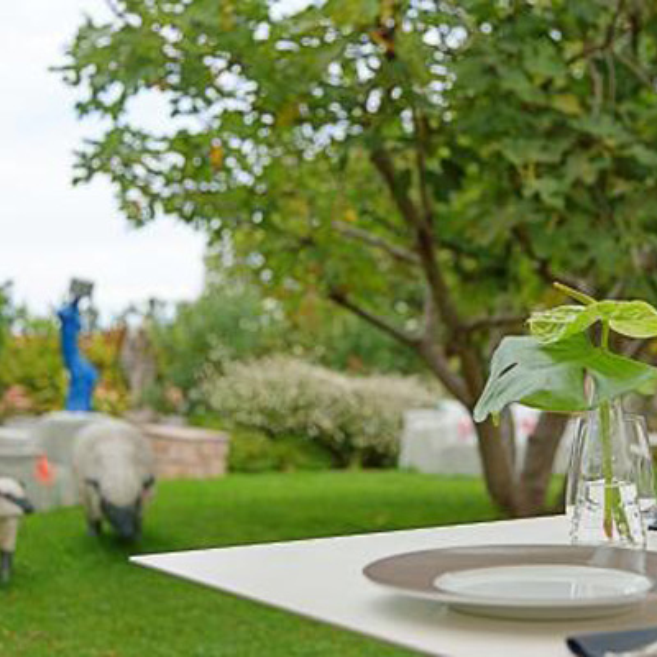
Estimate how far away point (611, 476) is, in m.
1.41
